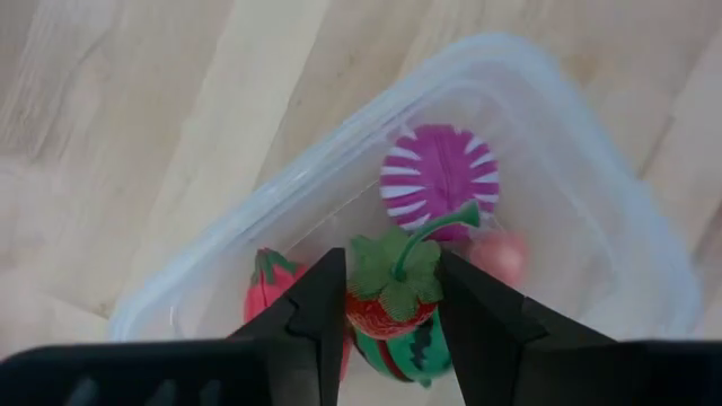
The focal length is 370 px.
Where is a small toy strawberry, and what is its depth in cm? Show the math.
Position in the image: (395, 294)
Opposite edges: (403, 231), (429, 315)
Size in the image = √((429 - 403)² + (315 - 231)²) = 88 px
Physical size ≈ 2.5 cm
Depth = focal length × physical size / size in the image = 370 × 2.5 / 88 = 10.5 cm
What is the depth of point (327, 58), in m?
0.191
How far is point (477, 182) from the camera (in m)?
0.153
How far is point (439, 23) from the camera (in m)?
0.188
